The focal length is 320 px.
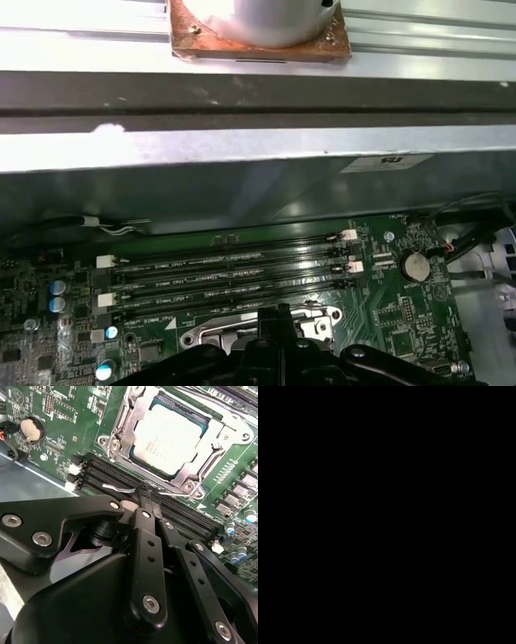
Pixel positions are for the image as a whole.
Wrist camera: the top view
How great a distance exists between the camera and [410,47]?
0.31 metres

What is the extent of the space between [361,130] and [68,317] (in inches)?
7.30

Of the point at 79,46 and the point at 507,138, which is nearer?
the point at 507,138

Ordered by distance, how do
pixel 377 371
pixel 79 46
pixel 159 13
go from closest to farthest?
pixel 377 371 < pixel 79 46 < pixel 159 13

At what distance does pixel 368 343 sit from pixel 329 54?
231mm

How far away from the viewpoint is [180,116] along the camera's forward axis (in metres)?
0.06

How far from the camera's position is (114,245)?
0.19 meters

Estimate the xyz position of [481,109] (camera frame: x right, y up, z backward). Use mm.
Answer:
(55, 21, -77)

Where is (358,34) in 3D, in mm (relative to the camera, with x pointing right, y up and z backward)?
(97, 154, -302)

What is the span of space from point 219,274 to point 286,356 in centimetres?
9.7

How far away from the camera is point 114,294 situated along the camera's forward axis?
171 millimetres

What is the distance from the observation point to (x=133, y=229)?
0.18m

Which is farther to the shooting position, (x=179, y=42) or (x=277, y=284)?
(x=179, y=42)

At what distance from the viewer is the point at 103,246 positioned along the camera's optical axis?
189 millimetres

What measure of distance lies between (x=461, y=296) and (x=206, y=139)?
10.61 inches

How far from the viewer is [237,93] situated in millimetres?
63

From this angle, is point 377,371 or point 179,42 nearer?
point 377,371

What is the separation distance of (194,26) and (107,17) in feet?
0.23

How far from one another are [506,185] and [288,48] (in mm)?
191

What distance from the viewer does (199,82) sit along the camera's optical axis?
0.203 ft

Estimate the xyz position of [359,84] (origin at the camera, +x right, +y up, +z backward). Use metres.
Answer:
(0.023, 0.025, -0.070)

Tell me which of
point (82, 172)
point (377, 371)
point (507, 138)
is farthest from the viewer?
point (377, 371)

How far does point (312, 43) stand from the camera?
0.910ft
